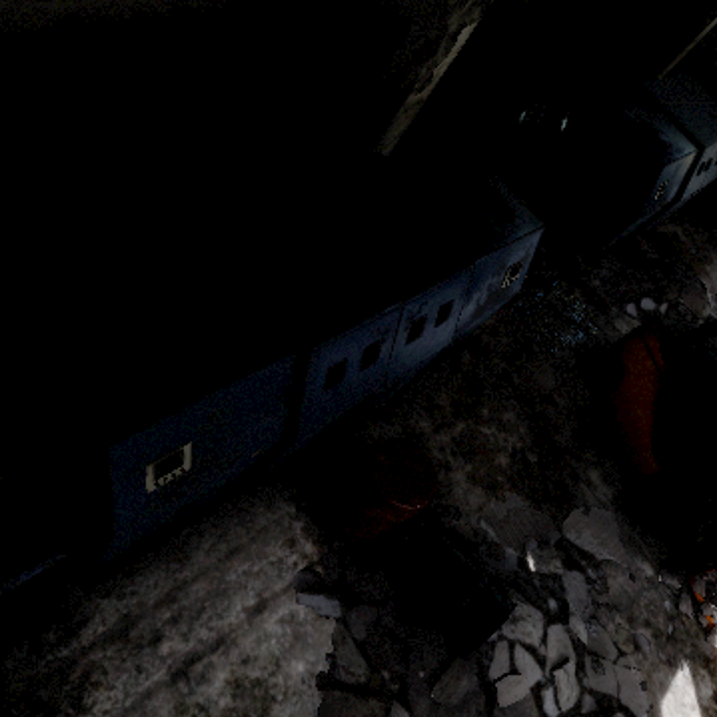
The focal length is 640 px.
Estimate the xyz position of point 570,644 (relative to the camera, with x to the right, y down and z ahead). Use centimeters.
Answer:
(197, 270, 629)

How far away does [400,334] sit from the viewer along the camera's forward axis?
5.36 m

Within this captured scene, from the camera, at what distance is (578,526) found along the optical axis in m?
7.36

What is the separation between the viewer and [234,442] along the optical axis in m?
4.45

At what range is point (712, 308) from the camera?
10.9 metres

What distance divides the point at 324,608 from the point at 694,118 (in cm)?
975

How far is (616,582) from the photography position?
7.20 m

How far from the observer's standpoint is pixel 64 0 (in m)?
6.95

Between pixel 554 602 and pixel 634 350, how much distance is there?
3.37m

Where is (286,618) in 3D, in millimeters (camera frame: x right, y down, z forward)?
(-617, 2121, 5266)

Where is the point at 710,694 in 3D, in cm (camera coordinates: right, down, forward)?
(363, 349, 703)

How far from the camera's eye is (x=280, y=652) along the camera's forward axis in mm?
5109

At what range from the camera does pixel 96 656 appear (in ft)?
14.7

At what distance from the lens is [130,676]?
14.8 feet

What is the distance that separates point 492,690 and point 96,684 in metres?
3.30
